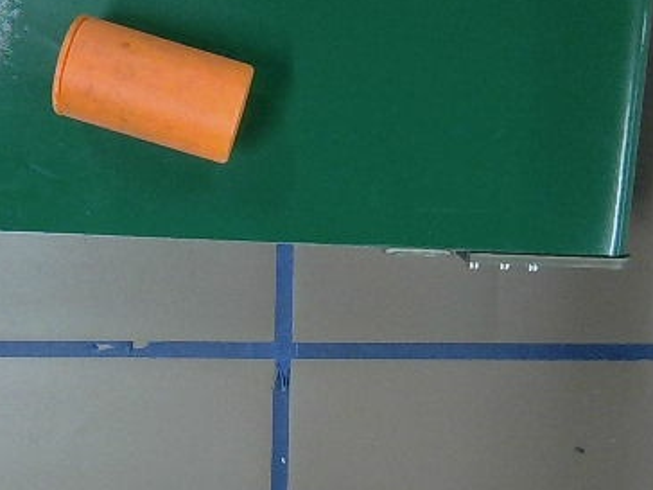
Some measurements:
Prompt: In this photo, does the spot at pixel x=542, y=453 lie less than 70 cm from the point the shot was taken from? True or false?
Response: true

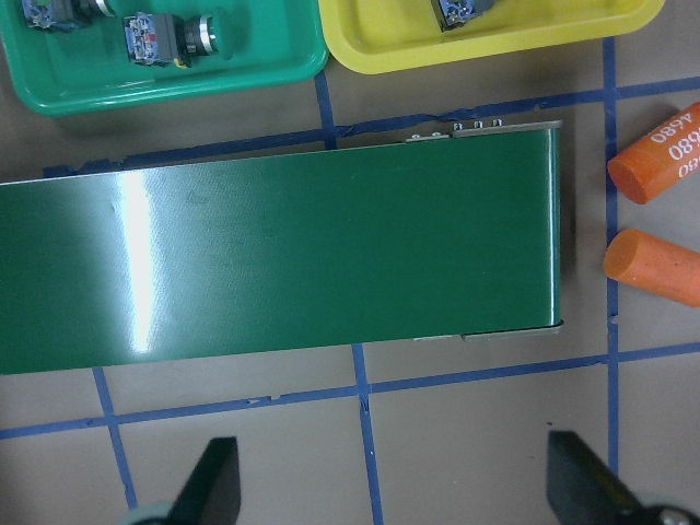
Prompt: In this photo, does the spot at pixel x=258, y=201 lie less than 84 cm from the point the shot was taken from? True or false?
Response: true

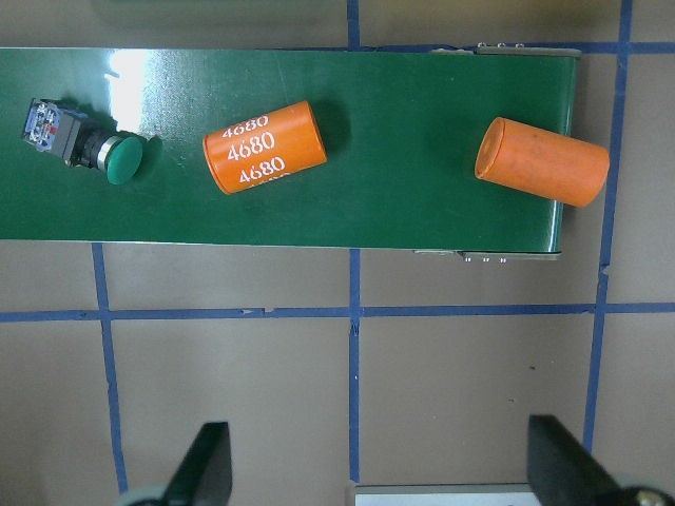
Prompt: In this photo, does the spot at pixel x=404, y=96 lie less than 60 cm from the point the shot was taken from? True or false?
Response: true

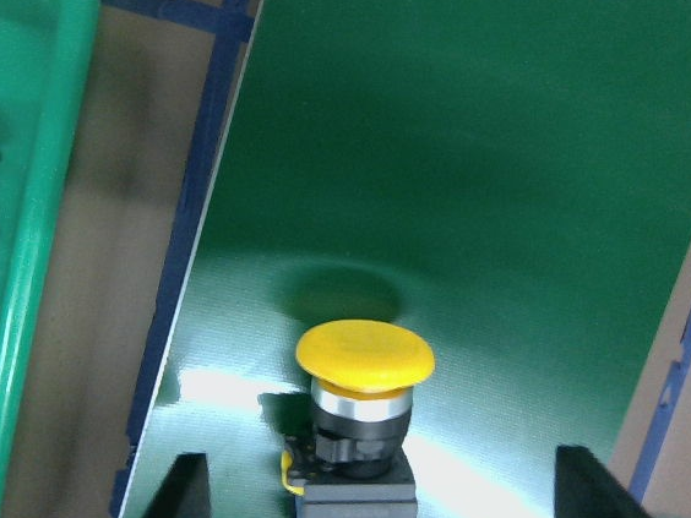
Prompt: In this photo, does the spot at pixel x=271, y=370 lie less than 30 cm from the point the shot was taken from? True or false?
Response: true

